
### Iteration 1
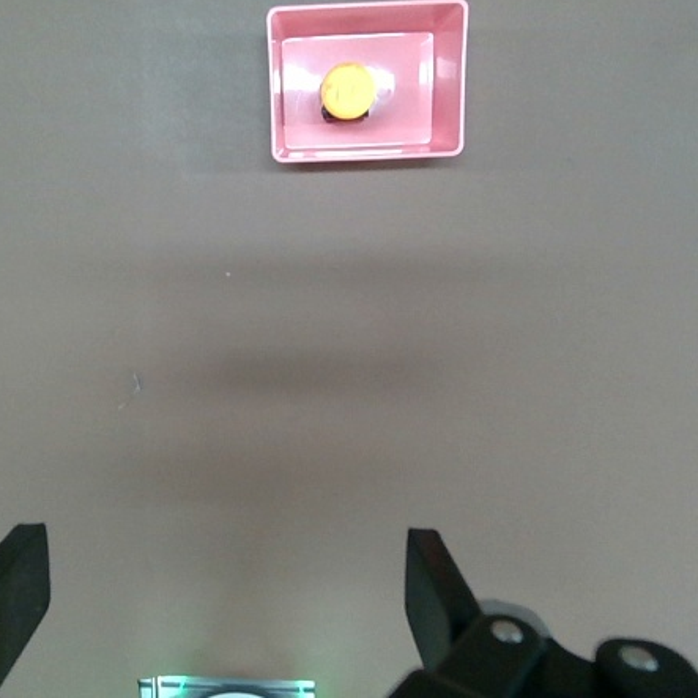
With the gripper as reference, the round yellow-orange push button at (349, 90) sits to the right.
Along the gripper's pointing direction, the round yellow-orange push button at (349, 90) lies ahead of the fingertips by 0.294 meters.

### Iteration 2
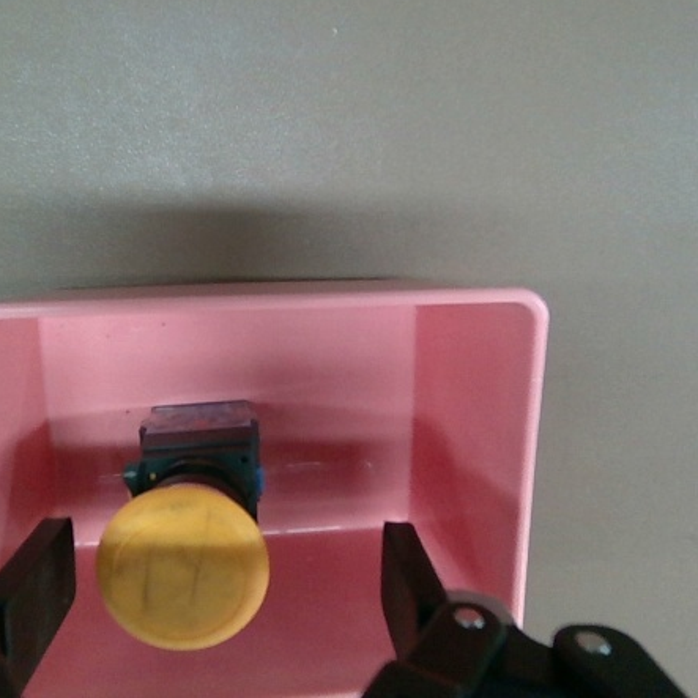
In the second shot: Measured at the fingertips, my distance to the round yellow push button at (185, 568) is 0.034 meters.
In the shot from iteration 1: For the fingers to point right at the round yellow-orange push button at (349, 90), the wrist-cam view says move up.
